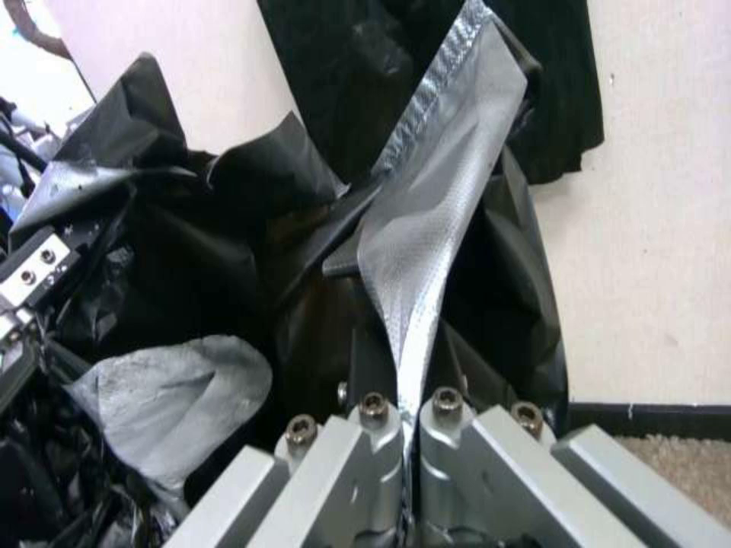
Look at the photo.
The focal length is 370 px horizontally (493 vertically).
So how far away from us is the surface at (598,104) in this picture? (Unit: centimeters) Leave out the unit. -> 35.8
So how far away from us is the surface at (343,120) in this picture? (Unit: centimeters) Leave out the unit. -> 44.8
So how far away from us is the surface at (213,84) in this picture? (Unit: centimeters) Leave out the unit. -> 54.7
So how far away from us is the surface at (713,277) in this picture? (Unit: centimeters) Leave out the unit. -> 44.8
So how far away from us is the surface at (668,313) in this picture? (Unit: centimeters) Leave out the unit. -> 48.8
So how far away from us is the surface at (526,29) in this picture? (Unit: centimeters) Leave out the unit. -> 34.6
